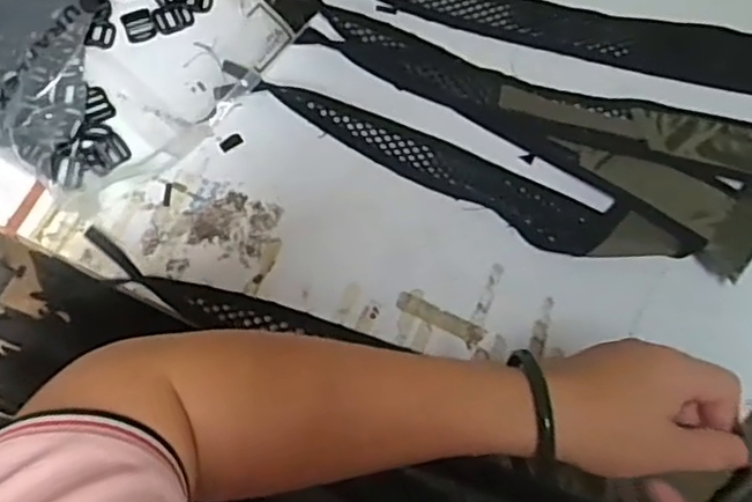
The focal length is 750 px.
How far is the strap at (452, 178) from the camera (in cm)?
62.2
